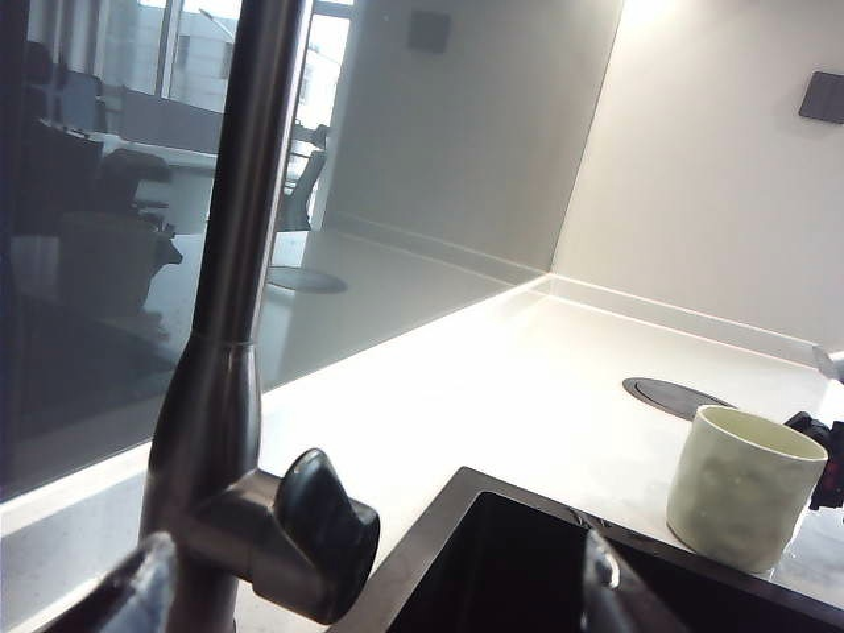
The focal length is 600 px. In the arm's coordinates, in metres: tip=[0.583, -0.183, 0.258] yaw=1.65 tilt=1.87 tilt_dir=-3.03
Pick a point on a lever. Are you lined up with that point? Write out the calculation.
Lever: pixel (323, 529)
Spot straight below the gripper: below the image
Gap right in the image ≈ -0.018 m
Gap up in the image ≈ 0.078 m
Image right, in the arm's axes = (cos(yaw), sin(yaw)) = (cos(1.65), sin(1.65)) = (-0.079, 0.997)
Image up, in the arm's axes = (-sin(yaw), cos(yaw)) = (-0.997, -0.079)
Move = gap right × image right + gap up × image up = -0.018 × (-0.079, 0.997) + 0.078 × (-0.997, -0.079) = (-0.076, -0.024) m
Target = tip + move = (0.583, -0.183) + (-0.076, -0.024) = (0.507, -0.207) m
Length of the move = √((-0.076)² + (-0.024)²) = 0.080 m
Lined up (within 0.02 m)? 0.080 ≥ 0.02, so no
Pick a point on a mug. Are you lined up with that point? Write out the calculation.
Mug: pixel (739, 487)
Spot straight below the gripper: below the image
Gap right in the image ≈ 0.235 m
Gap up in the image ≈ 0.299 m
Image right, in the arm's axes = (cos(yaw), sin(yaw)) = (cos(1.65), sin(1.65)) = (-0.079, 0.997)
Image up, in the arm's axes = (-sin(yaw), cos(yaw)) = (-0.997, -0.079)
Move = gap right × image right + gap up × image up = 0.235 × (-0.079, 0.997) + 0.299 × (-0.997, -0.079) = (-0.317, 0.211) m
Target = tip + move = (0.583, -0.183) + (-0.317, 0.211) = (0.266, 0.028) m
Length of the move = √((-0.317)² + 0.211²) = 0.381 m
Lined up (within 0.02 m)? 0.381 ≥ 0.02, so no
